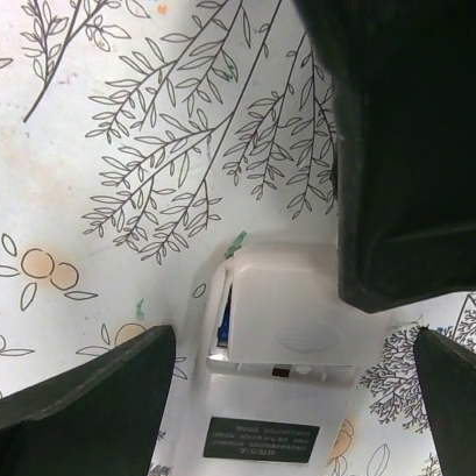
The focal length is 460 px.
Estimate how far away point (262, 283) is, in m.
0.130
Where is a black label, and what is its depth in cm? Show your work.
Position in the image: (234, 439)
Opposite edges: (207, 436), (313, 445)
Span in pixels = sqrt((313 - 207)^2 + (445 - 436)^2) = 106 px
Actual span: about 3.6 cm
Distance = focal length * actual span / span in pixels = 460 * 3.6 / 106 = 15.6 cm
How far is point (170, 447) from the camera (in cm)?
17.0
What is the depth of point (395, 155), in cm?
7.0
